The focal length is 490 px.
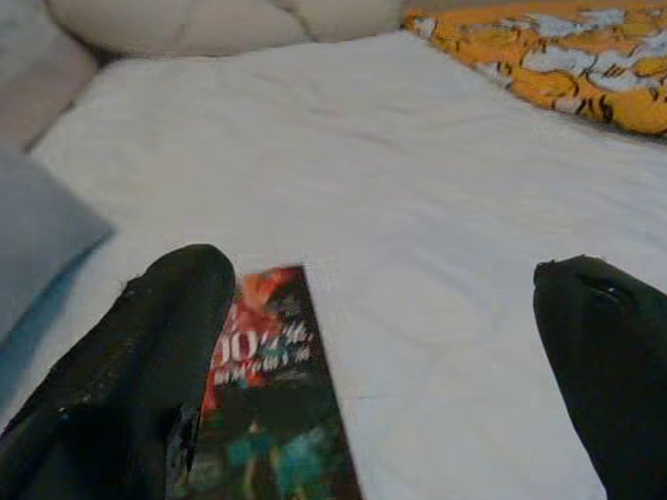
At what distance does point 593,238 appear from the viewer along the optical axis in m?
0.451

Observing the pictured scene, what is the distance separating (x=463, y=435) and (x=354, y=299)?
138mm

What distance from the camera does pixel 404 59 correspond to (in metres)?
0.923

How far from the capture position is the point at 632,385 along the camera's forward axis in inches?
2.81

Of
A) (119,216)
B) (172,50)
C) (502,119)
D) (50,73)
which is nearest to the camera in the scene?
(119,216)

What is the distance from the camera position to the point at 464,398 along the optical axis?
12.57 inches

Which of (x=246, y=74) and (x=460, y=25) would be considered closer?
(x=246, y=74)

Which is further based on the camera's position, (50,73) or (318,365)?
(50,73)

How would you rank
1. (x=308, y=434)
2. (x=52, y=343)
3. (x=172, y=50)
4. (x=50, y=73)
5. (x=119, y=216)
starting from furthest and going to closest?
(x=172, y=50), (x=50, y=73), (x=119, y=216), (x=52, y=343), (x=308, y=434)

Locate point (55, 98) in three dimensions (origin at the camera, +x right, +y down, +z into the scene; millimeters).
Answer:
(-452, -246, 792)

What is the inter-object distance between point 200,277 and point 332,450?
218mm

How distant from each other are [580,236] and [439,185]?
0.155m

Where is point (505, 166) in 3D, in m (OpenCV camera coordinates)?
(0.202, -0.098, 0.569)

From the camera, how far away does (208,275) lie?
0.295 feet

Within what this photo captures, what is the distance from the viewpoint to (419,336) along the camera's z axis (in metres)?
0.363

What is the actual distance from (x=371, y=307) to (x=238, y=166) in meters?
0.294

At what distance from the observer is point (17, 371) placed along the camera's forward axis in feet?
1.132

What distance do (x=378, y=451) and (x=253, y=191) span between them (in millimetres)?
333

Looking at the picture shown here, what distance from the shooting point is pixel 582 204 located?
49.7 cm

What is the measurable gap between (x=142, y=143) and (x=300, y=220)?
1.006 ft

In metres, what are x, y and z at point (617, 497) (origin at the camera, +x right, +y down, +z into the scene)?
(0.044, 0.038, 0.076)

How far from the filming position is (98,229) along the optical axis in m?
0.463

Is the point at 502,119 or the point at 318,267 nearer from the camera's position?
the point at 318,267
